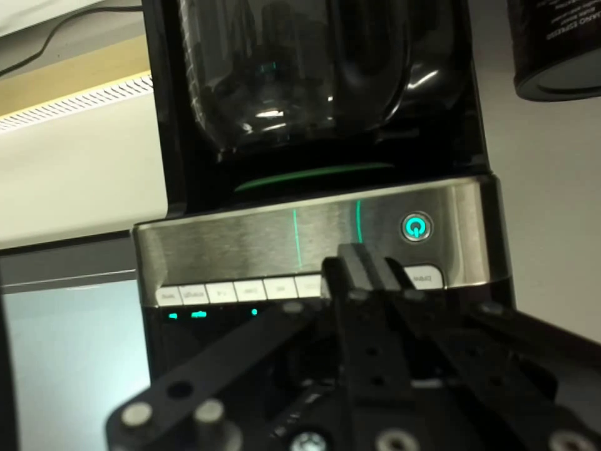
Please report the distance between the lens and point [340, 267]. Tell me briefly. Point [340, 267] is at a depth of 15.8 cm.
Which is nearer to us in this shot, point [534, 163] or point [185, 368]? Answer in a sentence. When point [534, 163] and point [185, 368] are compared by distance to the camera, the closer is point [185, 368].
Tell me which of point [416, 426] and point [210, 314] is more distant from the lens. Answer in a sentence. Between point [210, 314] and point [416, 426], the one that lies farther from the camera is point [210, 314].
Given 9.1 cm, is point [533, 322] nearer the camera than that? no
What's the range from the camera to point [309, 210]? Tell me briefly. The range from the camera to point [309, 210] is 21.7 cm.
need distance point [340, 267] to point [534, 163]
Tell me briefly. The estimated distance from point [534, 163] to point [340, 267] is 41.5 cm.
